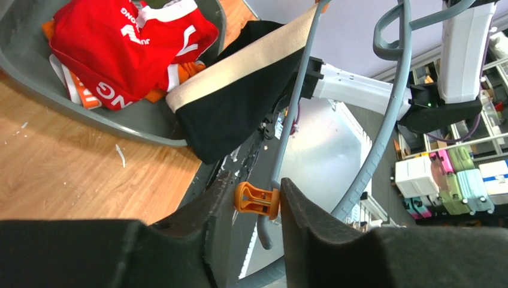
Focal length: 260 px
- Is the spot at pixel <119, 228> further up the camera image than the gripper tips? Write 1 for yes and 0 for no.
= 0
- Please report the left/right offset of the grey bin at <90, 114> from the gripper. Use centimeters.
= left by 18.9
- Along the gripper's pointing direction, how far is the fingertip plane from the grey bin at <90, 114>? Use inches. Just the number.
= 5.0
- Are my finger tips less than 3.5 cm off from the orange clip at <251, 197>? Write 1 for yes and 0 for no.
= 1
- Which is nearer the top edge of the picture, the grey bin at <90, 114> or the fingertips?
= the grey bin at <90, 114>
